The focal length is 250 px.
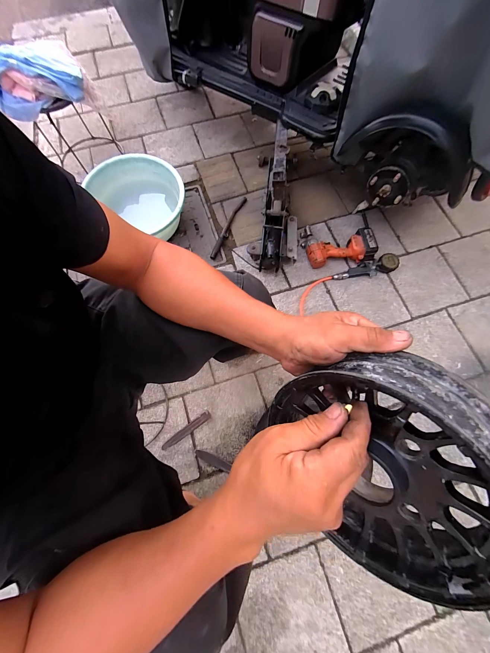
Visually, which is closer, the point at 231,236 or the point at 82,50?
the point at 231,236

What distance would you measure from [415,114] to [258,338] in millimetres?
749

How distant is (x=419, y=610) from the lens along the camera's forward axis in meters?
0.66

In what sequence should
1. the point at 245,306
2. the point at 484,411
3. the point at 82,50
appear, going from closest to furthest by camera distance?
the point at 484,411, the point at 245,306, the point at 82,50

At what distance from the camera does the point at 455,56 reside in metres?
0.57

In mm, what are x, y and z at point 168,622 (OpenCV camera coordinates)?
(-66, 255, 220)

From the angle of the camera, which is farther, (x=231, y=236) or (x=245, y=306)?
(x=231, y=236)

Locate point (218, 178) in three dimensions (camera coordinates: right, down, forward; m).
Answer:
(-0.116, -0.653, 1.121)

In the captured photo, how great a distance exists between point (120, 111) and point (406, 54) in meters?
1.18

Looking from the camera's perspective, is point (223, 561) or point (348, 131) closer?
point (223, 561)

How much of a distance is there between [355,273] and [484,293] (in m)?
0.47

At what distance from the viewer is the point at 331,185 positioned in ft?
3.31

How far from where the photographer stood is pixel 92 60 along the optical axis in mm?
1383

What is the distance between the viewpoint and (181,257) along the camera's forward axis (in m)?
0.35

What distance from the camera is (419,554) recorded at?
0.811ft

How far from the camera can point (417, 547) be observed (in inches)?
9.91

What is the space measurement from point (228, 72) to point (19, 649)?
57.48 inches

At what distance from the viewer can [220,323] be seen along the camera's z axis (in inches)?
12.94

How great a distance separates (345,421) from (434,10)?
0.87 m

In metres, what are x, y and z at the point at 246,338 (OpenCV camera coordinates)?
(0.002, 0.016, 0.328)

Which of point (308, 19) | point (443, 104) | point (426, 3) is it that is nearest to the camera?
point (426, 3)

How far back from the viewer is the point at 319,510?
0.19 metres

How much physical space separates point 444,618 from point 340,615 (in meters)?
0.27
